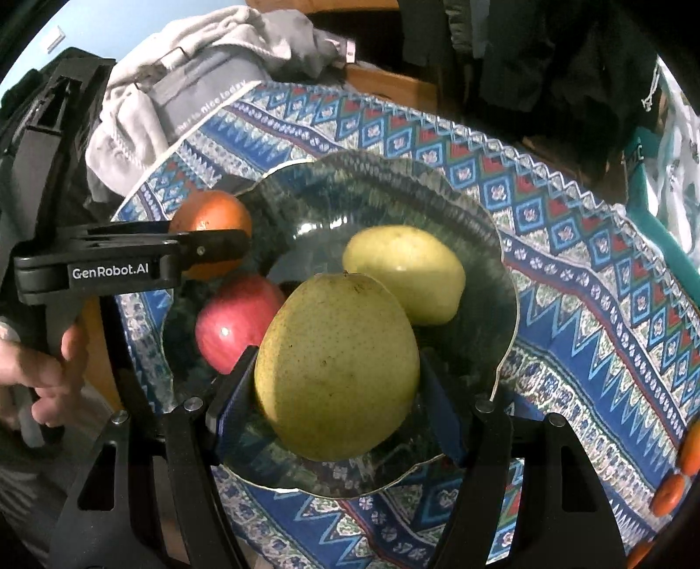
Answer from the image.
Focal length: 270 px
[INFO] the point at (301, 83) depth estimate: 59 centimetres
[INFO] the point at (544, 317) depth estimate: 14 centimetres
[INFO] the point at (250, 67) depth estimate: 37 centimetres
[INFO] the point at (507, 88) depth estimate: 27 centimetres
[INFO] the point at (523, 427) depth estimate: 6 centimetres
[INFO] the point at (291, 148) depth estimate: 29 centimetres
